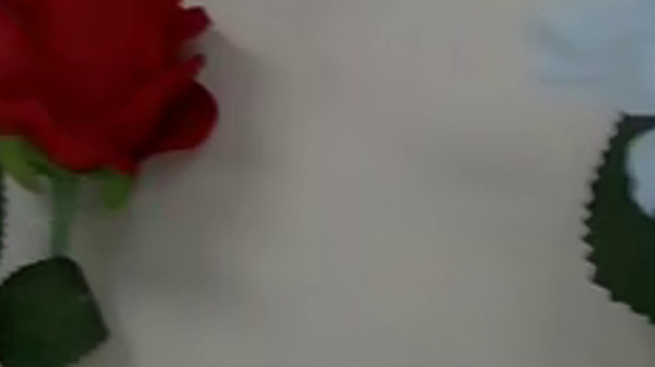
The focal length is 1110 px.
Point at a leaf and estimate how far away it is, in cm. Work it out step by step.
Pixel: (43, 317)
Edge pixels: (18, 271), (66, 366)
Span in the image = sqrt((66 - 18)^2 + (366 - 271)^2) = 106 px
True span ≈ 3.1 cm
Depth = focal length * true span / span in the image = 1110 * 3.1 / 106 = 32.5 cm
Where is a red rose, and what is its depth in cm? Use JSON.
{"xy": [77, 55], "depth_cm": 30.4}
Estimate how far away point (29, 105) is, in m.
0.305
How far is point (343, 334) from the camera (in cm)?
29.5
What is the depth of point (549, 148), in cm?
28.1
